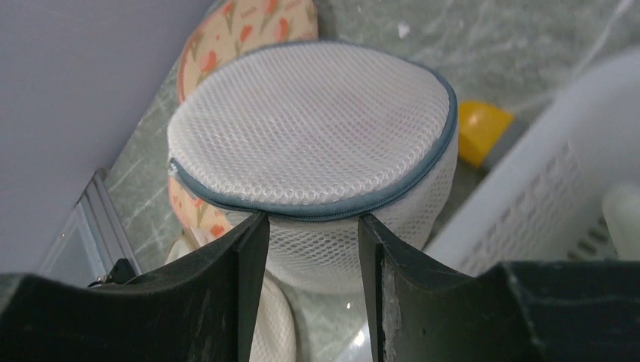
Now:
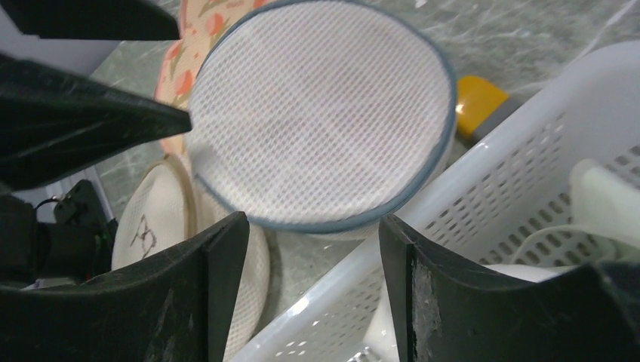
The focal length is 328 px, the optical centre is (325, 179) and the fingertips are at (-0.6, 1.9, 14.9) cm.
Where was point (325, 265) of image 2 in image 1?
[351, 326]
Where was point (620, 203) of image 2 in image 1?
out of view
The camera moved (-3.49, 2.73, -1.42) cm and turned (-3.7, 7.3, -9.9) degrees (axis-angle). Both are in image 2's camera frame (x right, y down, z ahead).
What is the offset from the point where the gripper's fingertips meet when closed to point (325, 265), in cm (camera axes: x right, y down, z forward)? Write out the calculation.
In image 1: (351, 326)
Lens distortion: small
With the camera's turn undone = (351, 326) rotated by (3.7, -7.3, 9.9) degrees = (286, 300)
Disparity in x = 286 - 325 = -39 px
Pixels from centre = 286 - 325 = -39 px
Depth = (focal length * move right - pixels from centre * move ahead) / disparity = (328 * (-3.49) - (-39) * (-1.42)) / (-39) = (-1144.72 - 55.38) / (-39) = -1200.1 / (-39) = 30.8 cm
Right of the camera = (x - centre x) * depth / focal length = (325 - 325) * 30.8 / 328 = 0.0 cm
Down from the camera = (y - centre y) * depth / focal length = (265 - 179) * 30.8 / 328 = 8.1 cm
Offset = (right, down, depth) - fingertips = (0.0, 8.1, 30.8) - (-0.6, 1.9, 14.9) = (0.6, 6.2, 15.9) cm
If I closed now, would that point be between the fingertips? no
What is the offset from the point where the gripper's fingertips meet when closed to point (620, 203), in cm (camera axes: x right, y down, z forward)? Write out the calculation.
In image 1: out of view, so can't triangulate
Depth ~ 16.8 cm
Right of the camera ~ 15.3 cm
Down from the camera ~ 1.2 cm
Offset = (right, down, depth) - fingertips = (15.3, 1.2, 16.8) - (-0.6, 1.9, 14.9) = (15.9, -0.7, 1.9) cm
If I closed now, would that point be between the fingertips? no
